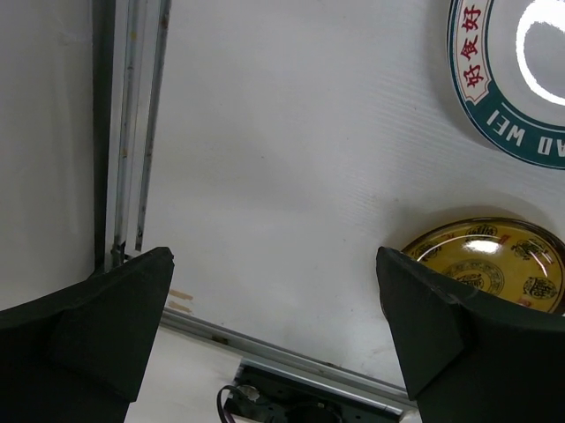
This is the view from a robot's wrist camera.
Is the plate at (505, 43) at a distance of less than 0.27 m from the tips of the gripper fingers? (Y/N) Y
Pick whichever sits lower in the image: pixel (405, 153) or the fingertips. the fingertips
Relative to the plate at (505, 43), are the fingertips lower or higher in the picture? lower
